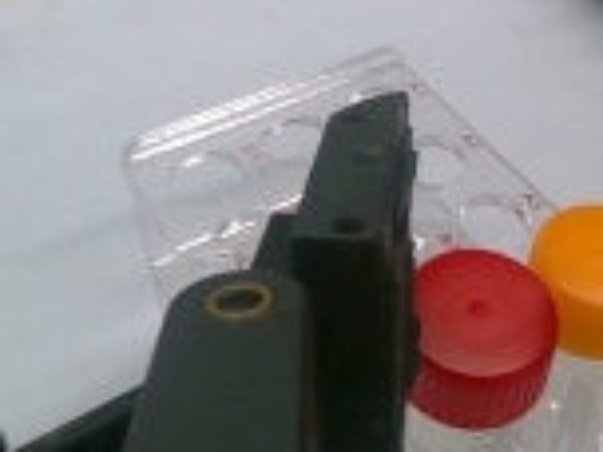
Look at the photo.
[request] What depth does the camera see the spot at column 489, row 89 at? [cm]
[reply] Approx. 33.0 cm
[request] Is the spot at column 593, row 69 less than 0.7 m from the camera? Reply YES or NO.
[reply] YES
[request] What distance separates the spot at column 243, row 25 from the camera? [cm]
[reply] Approx. 36.6 cm
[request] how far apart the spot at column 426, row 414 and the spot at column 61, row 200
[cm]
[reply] Approx. 23.1 cm
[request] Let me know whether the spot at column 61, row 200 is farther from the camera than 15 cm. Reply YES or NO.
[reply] YES
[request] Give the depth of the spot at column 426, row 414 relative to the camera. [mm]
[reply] Approx. 95 mm
